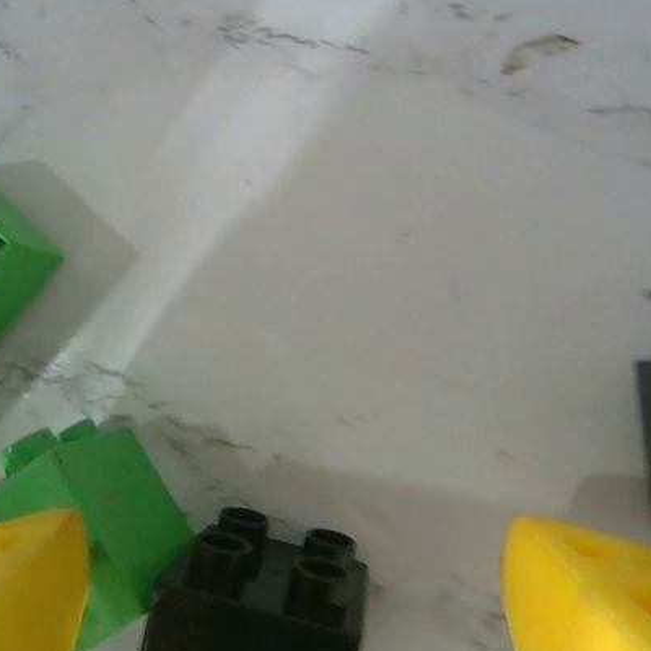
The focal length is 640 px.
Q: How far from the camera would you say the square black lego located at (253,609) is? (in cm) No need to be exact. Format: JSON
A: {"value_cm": 9}
